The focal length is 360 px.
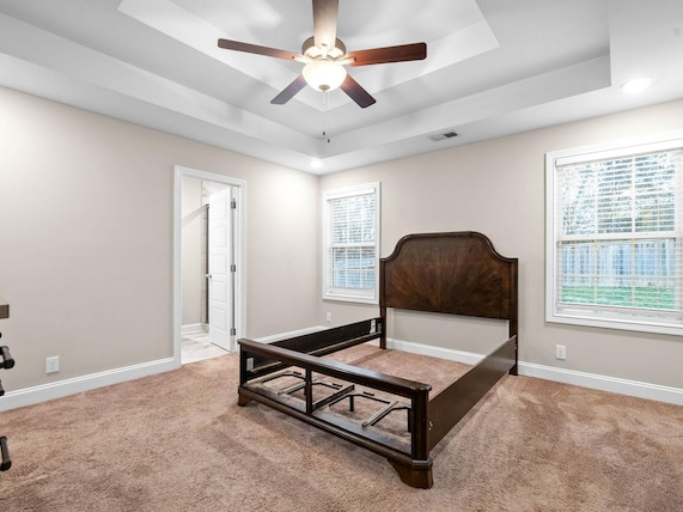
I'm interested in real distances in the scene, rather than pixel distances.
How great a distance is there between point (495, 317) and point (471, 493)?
2.12 m

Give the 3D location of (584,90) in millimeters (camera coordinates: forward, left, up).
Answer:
(2763, -1880, 1281)

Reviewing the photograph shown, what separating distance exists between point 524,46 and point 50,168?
12.5ft

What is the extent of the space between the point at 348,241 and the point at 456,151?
6.07ft

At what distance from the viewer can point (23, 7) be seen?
2.25 meters

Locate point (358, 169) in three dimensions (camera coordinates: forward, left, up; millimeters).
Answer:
(4913, -233, 1187)

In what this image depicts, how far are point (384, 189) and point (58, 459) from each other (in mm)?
3935

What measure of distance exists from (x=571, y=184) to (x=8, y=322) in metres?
4.84

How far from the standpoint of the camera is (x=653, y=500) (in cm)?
172

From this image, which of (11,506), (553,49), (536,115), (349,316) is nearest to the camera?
(11,506)

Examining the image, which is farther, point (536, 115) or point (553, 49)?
point (536, 115)

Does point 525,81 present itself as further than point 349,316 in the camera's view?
No

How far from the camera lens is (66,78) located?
2584mm

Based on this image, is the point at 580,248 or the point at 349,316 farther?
the point at 349,316

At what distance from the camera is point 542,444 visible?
87.4 inches

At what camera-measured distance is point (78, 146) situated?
3.08 metres

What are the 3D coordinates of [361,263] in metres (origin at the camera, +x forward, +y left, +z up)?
(4.90, -0.28, -0.11)

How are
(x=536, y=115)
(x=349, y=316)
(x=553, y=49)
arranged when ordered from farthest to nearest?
(x=349, y=316)
(x=536, y=115)
(x=553, y=49)

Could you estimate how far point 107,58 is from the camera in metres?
2.74

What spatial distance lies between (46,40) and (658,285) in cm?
494

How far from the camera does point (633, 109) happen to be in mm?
3018

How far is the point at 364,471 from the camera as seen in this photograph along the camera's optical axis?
195 centimetres

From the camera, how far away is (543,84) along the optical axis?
2.96m
